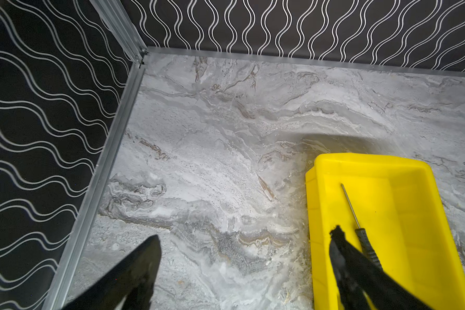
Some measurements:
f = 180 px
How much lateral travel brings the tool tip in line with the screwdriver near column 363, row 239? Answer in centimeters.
right by 19.3 cm

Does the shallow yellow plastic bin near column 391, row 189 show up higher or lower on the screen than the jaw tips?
higher

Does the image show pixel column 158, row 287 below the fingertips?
yes

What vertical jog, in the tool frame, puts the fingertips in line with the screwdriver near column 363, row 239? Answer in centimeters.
down by 16.6 cm

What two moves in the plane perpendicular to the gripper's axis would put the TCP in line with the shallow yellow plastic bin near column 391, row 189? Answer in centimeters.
right by 27.1 cm and down by 12.2 cm

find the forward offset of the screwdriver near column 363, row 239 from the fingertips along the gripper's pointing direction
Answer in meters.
approx. 0.133 m

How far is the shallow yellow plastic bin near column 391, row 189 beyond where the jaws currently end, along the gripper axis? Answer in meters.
approx. 0.199 m

